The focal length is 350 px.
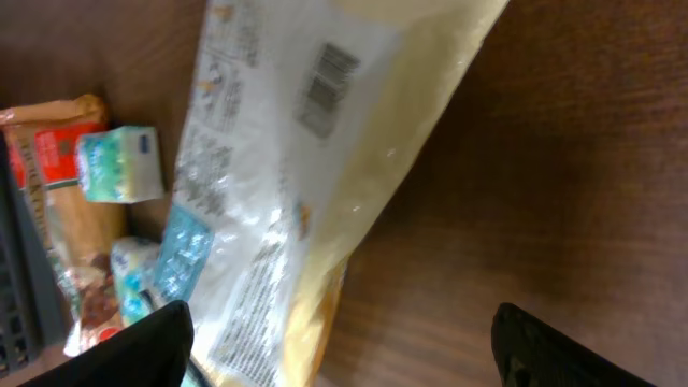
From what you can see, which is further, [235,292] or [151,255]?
[151,255]

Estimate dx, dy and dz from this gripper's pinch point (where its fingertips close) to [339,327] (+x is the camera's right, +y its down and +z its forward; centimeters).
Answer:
(-0.1, 3.0, 7.2)

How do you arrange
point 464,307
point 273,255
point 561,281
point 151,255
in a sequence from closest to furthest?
point 561,281, point 464,307, point 273,255, point 151,255

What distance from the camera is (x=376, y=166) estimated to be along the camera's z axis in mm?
101

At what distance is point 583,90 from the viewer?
0.094 meters

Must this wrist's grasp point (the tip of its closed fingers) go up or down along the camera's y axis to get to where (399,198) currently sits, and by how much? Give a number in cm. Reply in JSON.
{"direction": "up", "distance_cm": 3.2}

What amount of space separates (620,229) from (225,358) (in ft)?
0.580

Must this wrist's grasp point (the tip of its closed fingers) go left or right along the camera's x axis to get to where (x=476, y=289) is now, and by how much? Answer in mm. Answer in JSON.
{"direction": "right", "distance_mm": 48}

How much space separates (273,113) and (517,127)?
0.088 m

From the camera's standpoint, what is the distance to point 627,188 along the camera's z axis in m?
0.092

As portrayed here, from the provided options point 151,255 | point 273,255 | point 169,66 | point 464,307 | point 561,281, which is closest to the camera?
point 561,281

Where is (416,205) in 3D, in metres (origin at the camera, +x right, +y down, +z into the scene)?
(0.028, 0.005, 0.131)

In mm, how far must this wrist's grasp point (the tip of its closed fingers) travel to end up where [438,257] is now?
51

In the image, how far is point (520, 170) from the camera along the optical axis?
0.107 metres

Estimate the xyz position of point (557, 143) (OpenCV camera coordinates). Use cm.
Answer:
(6.2, -1.4, 10.0)

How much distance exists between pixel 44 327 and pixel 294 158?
681 millimetres

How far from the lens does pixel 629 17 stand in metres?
0.087

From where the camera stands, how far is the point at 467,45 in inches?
3.31

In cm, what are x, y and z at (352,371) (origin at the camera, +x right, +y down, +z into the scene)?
(0.5, 8.6, 16.6)

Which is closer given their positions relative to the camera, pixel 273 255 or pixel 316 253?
pixel 316 253

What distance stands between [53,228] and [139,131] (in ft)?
0.419

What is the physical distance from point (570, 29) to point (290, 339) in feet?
0.463

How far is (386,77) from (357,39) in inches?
0.57

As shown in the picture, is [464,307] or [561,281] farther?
[464,307]

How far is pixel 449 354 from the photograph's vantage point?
0.132 meters

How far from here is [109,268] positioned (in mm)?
286

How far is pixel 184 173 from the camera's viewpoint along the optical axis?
17.9 centimetres
